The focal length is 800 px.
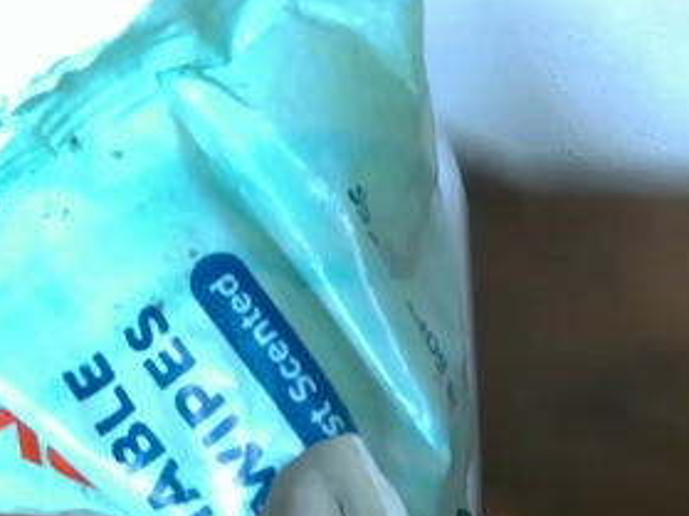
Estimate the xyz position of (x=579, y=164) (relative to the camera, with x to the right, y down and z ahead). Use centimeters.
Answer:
(9.7, -3.8, 33.3)

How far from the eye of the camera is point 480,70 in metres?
0.297

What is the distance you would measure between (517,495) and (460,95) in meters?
0.150

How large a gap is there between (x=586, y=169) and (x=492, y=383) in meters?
0.100

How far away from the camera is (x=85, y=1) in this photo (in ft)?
0.963

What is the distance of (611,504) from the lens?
0.275 metres

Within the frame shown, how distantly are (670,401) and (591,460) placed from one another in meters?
0.039

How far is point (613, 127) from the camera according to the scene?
0.313 meters

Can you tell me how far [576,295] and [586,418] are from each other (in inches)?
2.11

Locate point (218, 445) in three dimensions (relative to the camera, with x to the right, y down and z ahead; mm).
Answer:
(-11, 17, 72)

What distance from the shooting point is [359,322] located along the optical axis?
79 millimetres

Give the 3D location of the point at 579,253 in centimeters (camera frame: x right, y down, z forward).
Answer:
(9.8, -0.2, 33.4)

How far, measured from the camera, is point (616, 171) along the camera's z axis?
33.3cm

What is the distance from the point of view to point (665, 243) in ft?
1.094

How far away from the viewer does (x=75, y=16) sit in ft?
0.982

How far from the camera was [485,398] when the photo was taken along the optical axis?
0.302m
